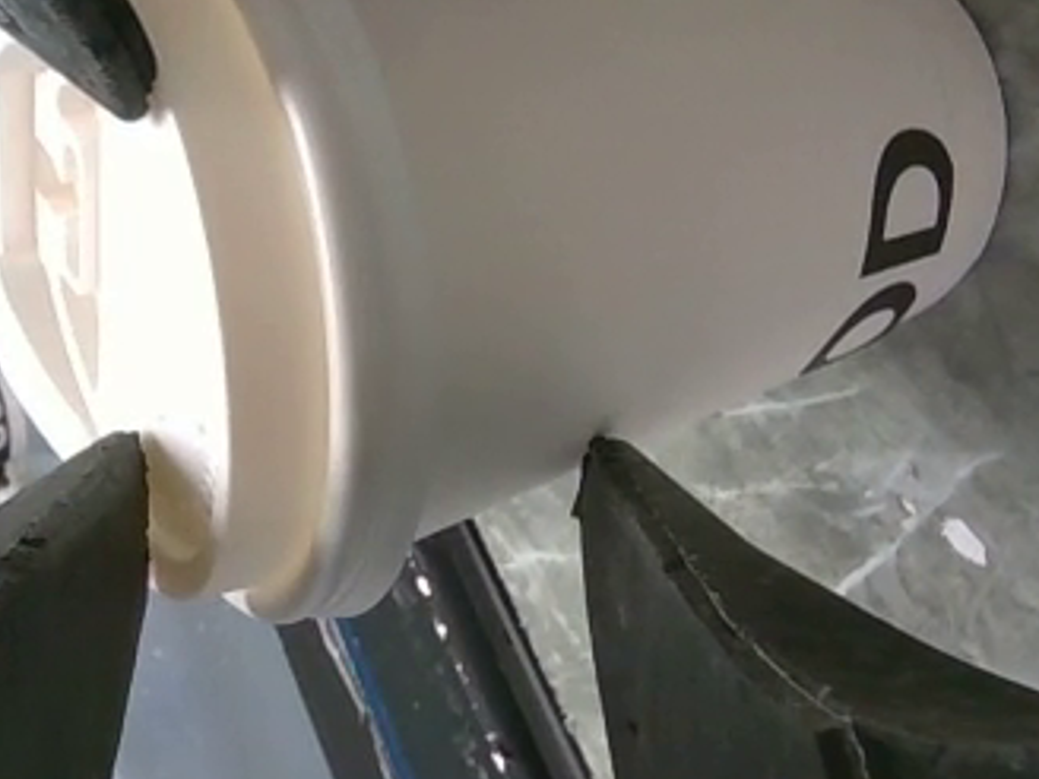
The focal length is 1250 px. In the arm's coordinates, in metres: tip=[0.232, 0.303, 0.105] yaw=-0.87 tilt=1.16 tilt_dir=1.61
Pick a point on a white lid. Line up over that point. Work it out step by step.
White lid: at (194, 273)
Going straight down, the gripper lands at: (916, 343)
Error right in the picture: about 0.019 m (as if seen from straight overhead; perspective puts the point's pixel left of the landing spot)
Error up in the picture: about 0.031 m
Picture right, in the arm's axes = (cos(yaw), sin(yaw)) = (cos(-0.87), sin(-0.87)) = (0.645, -0.764)
Picture up, in the arm's axes = (-sin(yaw), cos(yaw)) = (0.764, 0.645)
Move = error right * picture right + error up * picture up = 0.019 * (0.645, -0.764) + 0.031 * (0.764, 0.645) = (0.036, 0.005) m
Target = tip + move = (0.232, 0.303) + (0.036, 0.005) = (0.268, 0.308) m
Length of the move = sqrt(0.036^2 + 0.005^2) = 0.036 m
Lined up already (within 0.02 m)? 0.036 >= 0.02, so no
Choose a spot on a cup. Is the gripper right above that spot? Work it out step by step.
Cup: at (486, 188)
Going straight down, the gripper lands at: (916, 343)
Error right in the picture: about 0.026 m (as if seen from straight overhead; perspective puts the point's pixel left of the landing spot)
Error up in the picture: about 0.037 m
Picture right, in the arm's axes = (cos(yaw), sin(yaw)) = (cos(-0.87), sin(-0.87)) = (0.645, -0.764)
Picture up, in the arm's axes = (-sin(yaw), cos(yaw)) = (0.764, 0.645)
Move = error right * picture right + error up * picture up = 0.026 * (0.645, -0.764) + 0.037 * (0.764, 0.645) = (0.045, 0.004) m
Target = tip + move = (0.232, 0.303) + (0.045, 0.004) = (0.277, 0.307) m
Length of the move = sqrt(0.045^2 + 0.004^2) = 0.045 m
Lined up (within 0.02 m)? 0.045 >= 0.02, so no
